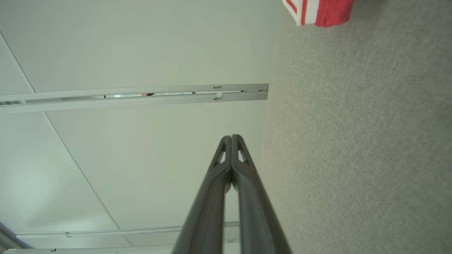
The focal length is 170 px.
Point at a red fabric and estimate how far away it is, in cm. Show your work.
Pixel: (334, 9)
Edge pixels: (317, 13), (350, 13)
Size in the image = 350 − 317 = 33 px
Real size ≈ 2.3 cm
Depth = focal length × real size ÷ size in the image = 170 × 2.3 ÷ 33 = 11.8 cm
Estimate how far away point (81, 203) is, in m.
1.03
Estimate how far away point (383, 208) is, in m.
0.13
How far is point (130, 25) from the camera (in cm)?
58.9
